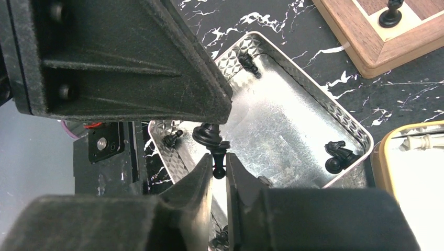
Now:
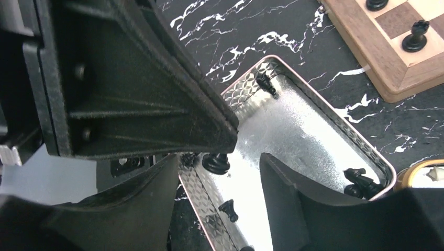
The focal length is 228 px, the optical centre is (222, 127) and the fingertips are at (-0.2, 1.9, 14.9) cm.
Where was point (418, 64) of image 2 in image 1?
[393, 39]
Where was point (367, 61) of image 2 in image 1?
[347, 38]
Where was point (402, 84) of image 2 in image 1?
[379, 59]
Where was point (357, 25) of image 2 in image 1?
[337, 2]
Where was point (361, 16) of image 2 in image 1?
out of view
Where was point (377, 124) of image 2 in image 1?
[355, 99]
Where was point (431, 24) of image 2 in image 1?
[405, 0]
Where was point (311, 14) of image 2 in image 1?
out of view
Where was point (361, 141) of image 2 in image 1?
[341, 114]
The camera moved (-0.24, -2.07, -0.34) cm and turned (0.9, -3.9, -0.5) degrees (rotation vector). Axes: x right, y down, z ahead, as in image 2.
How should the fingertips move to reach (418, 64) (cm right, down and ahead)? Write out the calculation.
In image 1: (393, 39)
Lens distortion: small
With the camera's turn undone = (393, 39) rotated by (-0.9, 3.9, 0.5) degrees = (418, 40)
Parallax in y = 40 - 64 = -24 px
Pixels from centre = 40 - 127 = -87 px
Depth = (focal length * move down - pixels from centre * move ahead) / parallax = (228 * (-2.07) - (-87) * (-0.34)) / (-24) = (-471.96 - 29.58) / (-24) = -501.54 / (-24) = 20.9 cm
Right of the camera: about 18.2 cm
Down from the camera: about -5.9 cm
Offset = (right, down, depth) - fingertips = (18.2, -5.9, 20.9) - (-0.2, 1.9, 14.9) = (18.4, -7.8, 6.0) cm
Between the fingers? no
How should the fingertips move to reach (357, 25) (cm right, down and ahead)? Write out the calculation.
In image 1: (337, 2)
Lens distortion: small
With the camera's turn undone = (337, 2) rotated by (-0.9, 3.9, 0.5) degrees = (357, 3)
Parallax in y = 3 - 25 = -22 px
Pixels from centre = 3 - 127 = -124 px
Depth = (focal length * move down - pixels from centre * move ahead) / parallax = (228 * (-2.07) - (-124) * (-0.34)) / (-22) = (-471.96 - 42.16) / (-22) = -514.12 / (-22) = 23.4 cm
Right of the camera: about 14.1 cm
Down from the camera: about -10.7 cm
Offset = (right, down, depth) - fingertips = (14.1, -10.7, 23.4) - (-0.2, 1.9, 14.9) = (14.3, -12.6, 8.5) cm
Between the fingers? no
